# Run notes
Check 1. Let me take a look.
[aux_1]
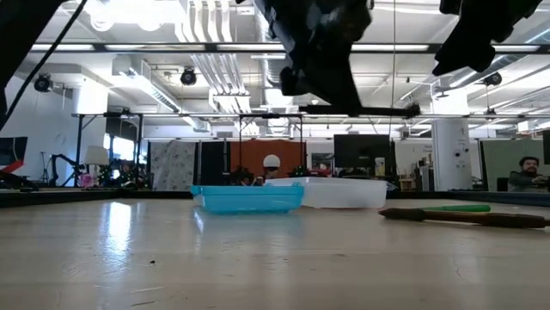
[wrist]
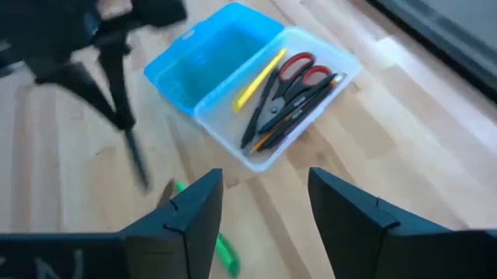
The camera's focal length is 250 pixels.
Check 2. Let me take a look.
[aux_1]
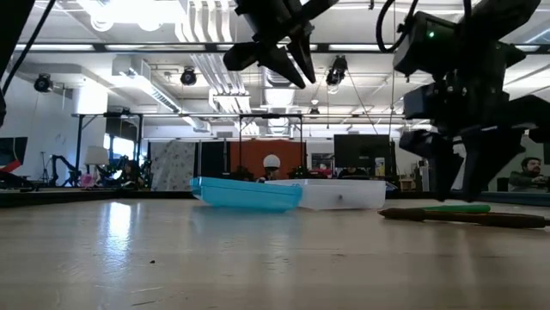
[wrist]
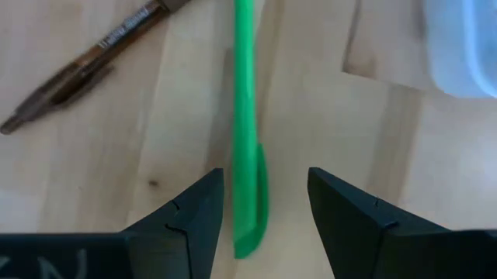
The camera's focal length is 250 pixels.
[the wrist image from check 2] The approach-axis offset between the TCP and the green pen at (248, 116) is two centimetres.
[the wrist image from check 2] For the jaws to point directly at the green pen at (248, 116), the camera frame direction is up.
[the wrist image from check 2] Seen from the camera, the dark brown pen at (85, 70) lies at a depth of twelve centimetres.
